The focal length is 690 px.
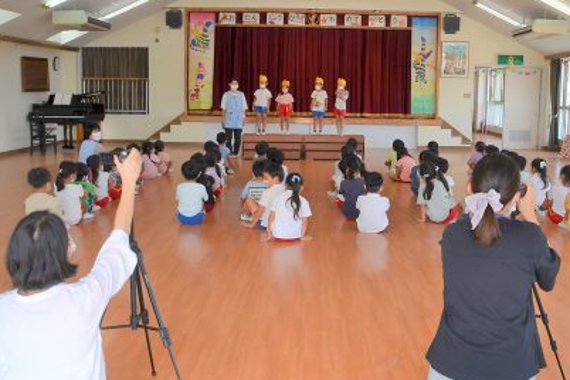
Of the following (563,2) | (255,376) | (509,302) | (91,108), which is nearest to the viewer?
(509,302)

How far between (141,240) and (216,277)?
5.05 feet

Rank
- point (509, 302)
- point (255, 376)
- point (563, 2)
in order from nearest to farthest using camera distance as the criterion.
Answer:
point (509, 302) < point (255, 376) < point (563, 2)

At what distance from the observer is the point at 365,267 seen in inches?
225

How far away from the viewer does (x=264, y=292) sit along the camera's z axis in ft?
16.3

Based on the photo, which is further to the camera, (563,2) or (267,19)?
(267,19)

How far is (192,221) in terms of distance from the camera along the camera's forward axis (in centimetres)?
734

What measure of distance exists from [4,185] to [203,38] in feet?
27.7

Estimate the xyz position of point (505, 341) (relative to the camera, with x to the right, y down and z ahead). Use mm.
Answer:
(761, 521, 2362)

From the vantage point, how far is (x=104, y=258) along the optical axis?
7.83 ft

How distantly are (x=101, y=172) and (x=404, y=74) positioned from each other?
10609 mm

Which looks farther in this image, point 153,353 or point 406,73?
point 406,73

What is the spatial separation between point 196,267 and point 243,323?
1.47 metres

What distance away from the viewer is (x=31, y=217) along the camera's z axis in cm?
214

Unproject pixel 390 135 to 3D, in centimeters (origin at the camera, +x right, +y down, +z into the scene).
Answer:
(257, -133, 1670)

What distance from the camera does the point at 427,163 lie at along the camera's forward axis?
7716 millimetres

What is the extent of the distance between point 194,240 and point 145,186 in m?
3.58

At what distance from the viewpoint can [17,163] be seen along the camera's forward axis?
41.1ft

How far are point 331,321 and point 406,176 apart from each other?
6290mm

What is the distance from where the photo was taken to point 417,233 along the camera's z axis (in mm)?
7051

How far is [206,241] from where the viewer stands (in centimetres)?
661

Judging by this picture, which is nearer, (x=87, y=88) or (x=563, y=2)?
(x=563, y=2)

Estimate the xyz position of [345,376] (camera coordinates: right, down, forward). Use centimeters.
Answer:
(31, 95, 352)
